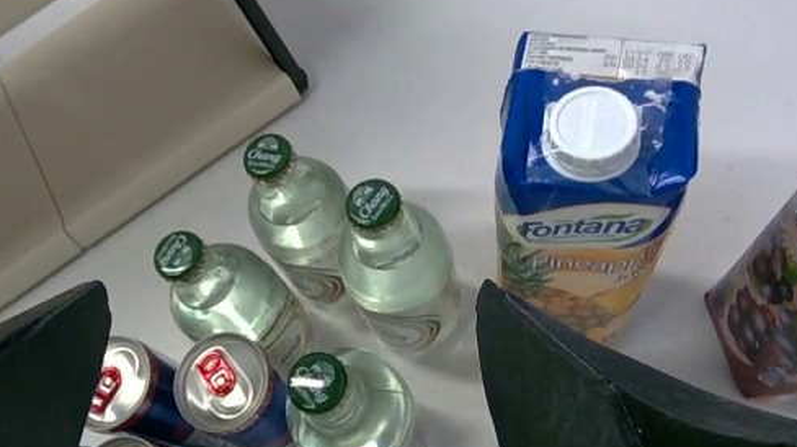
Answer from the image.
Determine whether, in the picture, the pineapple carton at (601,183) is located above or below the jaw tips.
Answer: Above
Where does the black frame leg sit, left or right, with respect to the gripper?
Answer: Left
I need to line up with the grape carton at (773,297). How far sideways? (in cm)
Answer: Right by 22.9 cm
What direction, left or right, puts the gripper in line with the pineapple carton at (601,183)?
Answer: Right
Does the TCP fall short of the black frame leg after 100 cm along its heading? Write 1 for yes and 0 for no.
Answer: 0
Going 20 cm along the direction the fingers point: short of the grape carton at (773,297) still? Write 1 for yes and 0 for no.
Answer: 0
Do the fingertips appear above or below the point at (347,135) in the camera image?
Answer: Below
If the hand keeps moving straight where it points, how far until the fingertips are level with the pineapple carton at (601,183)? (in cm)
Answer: 7.3 cm
